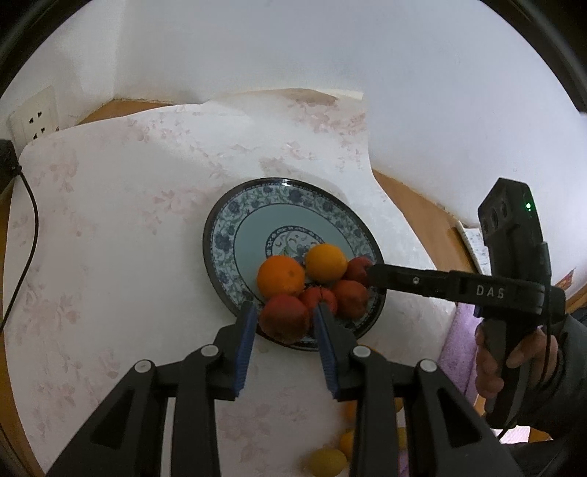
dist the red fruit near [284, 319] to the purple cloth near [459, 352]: 0.26 metres
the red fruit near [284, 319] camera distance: 0.13 metres
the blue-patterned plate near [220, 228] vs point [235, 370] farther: The blue-patterned plate near [220, 228]
